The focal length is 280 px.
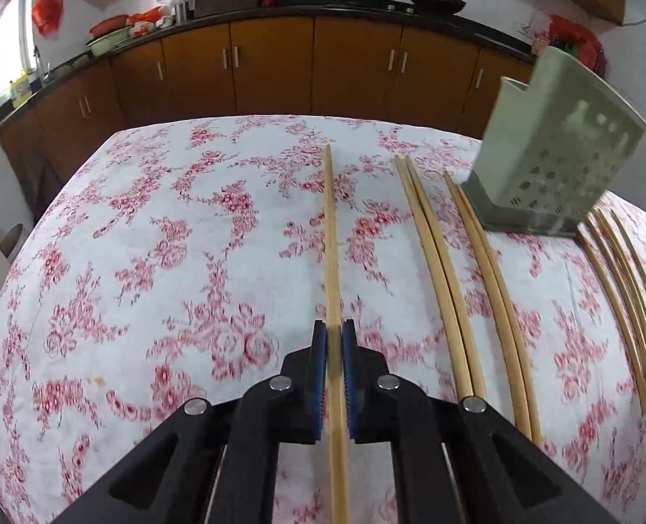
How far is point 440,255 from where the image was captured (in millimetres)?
161

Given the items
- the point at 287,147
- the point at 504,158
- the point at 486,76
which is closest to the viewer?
the point at 504,158

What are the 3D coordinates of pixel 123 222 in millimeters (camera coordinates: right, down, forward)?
(-154, -30, 171)

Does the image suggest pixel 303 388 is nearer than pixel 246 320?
Yes

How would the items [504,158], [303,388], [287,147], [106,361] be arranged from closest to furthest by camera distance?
[303,388], [106,361], [504,158], [287,147]

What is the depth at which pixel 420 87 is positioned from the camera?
104.7 cm

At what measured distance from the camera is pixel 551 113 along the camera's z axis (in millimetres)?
99

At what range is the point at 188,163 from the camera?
0.712 ft

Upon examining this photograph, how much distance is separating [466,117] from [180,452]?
1.536 meters

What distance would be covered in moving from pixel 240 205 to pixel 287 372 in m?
0.132

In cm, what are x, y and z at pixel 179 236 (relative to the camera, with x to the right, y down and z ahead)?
(-9.5, -1.7, 16.5)

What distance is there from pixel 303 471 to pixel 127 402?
0.091 metres

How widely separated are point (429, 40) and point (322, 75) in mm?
521

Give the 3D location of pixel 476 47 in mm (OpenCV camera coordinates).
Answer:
(683, -979, 820)

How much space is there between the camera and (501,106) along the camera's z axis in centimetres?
13.6

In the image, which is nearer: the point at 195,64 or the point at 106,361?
the point at 106,361

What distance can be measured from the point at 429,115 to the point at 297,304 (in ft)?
4.510

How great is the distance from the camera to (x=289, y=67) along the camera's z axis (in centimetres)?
102.0

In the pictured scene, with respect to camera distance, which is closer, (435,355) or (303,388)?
(303,388)

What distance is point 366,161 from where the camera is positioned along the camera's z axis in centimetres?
21.9

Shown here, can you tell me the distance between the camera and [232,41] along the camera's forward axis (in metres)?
0.899

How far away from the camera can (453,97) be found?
1.057m

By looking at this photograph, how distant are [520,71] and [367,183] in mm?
1429
